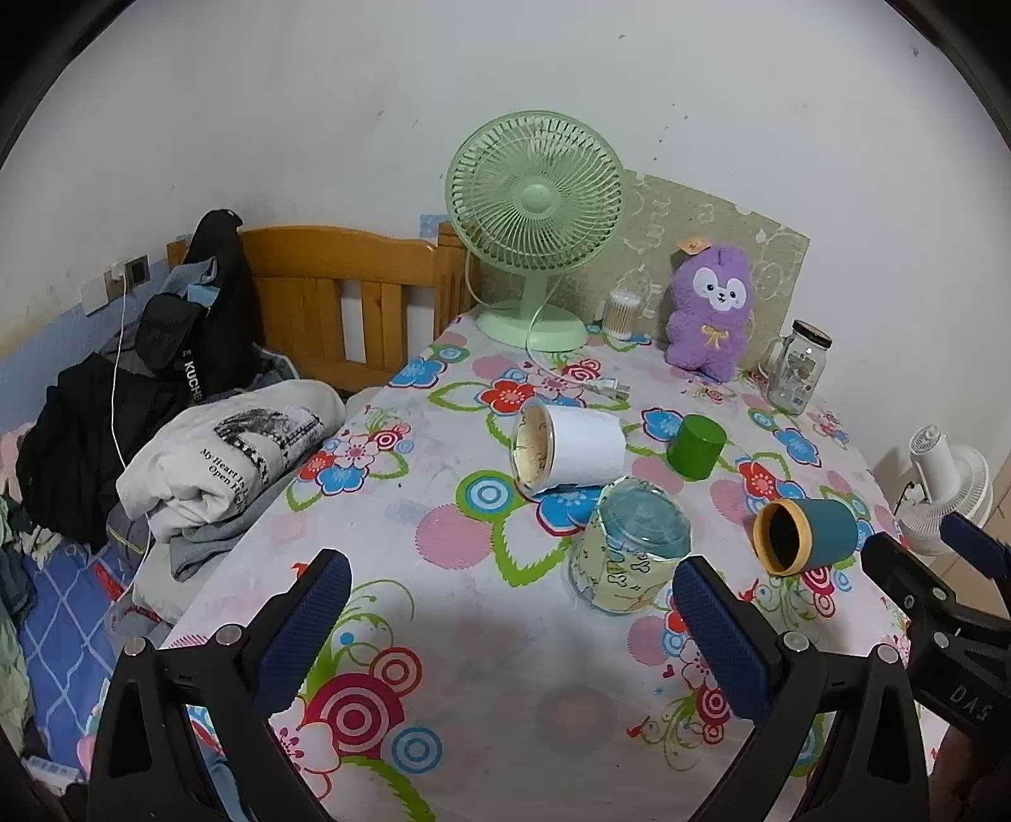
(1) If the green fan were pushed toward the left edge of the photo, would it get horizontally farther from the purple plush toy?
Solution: yes
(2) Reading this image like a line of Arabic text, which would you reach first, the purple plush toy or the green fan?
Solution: the purple plush toy
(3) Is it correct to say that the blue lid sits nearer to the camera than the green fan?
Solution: yes
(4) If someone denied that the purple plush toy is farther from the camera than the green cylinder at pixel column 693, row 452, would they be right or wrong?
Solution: wrong
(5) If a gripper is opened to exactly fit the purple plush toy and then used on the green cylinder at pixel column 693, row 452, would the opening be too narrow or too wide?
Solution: too wide
